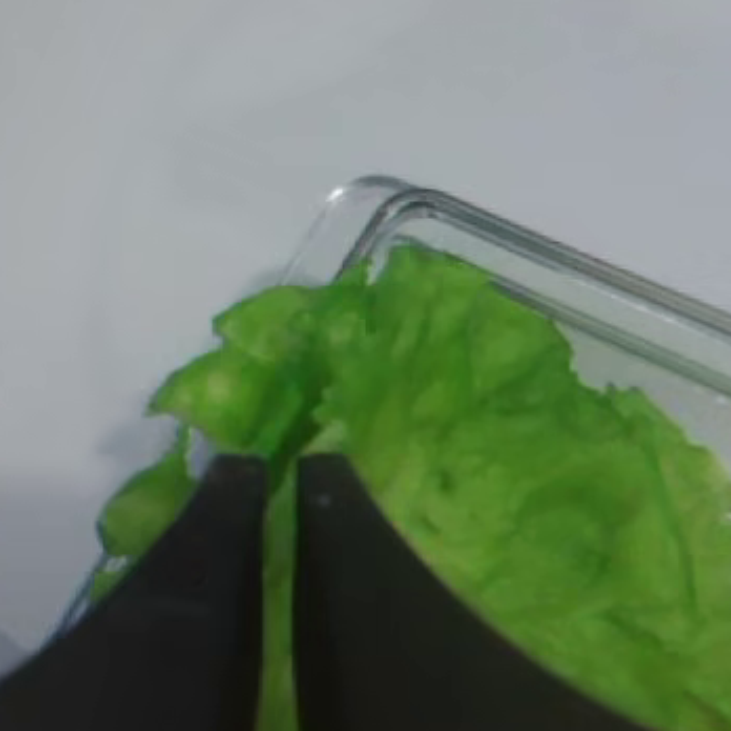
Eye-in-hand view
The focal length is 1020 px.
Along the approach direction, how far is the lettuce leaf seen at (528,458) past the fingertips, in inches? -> 2.1 inches more.
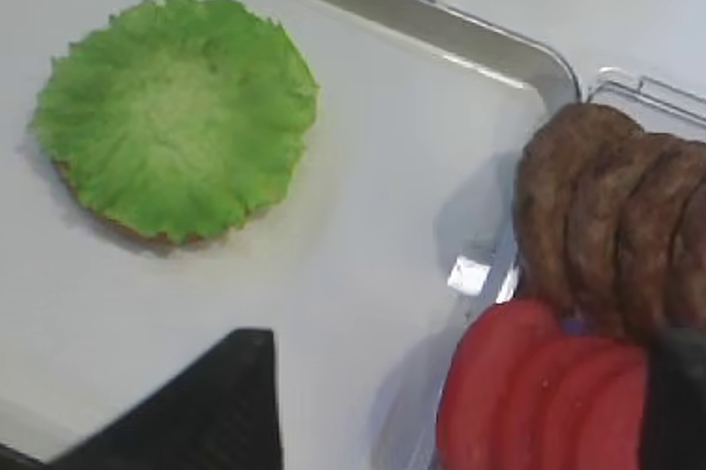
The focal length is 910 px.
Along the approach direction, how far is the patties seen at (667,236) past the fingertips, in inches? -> 9.0 inches more.
